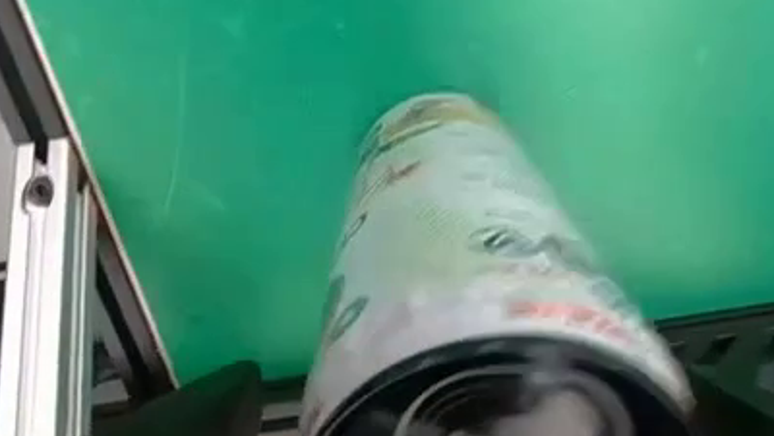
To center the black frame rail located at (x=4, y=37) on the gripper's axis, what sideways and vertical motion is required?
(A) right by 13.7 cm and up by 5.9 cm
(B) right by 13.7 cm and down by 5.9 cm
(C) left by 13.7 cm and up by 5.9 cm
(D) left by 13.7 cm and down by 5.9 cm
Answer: C
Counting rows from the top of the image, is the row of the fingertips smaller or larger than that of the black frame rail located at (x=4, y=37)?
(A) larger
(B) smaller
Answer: A
